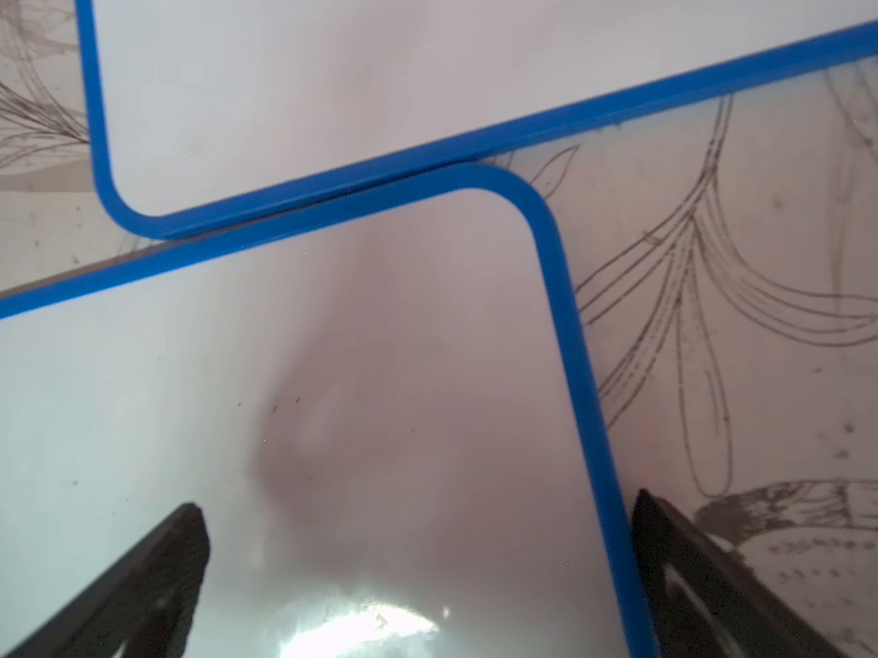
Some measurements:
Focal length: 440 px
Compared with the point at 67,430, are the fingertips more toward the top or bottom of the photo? bottom
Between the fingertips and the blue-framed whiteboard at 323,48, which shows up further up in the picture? the blue-framed whiteboard at 323,48
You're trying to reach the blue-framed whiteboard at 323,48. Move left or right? left
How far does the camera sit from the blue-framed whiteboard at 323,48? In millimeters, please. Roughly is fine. ~120 mm
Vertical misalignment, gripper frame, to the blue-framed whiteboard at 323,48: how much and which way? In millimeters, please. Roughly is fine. 87 mm up
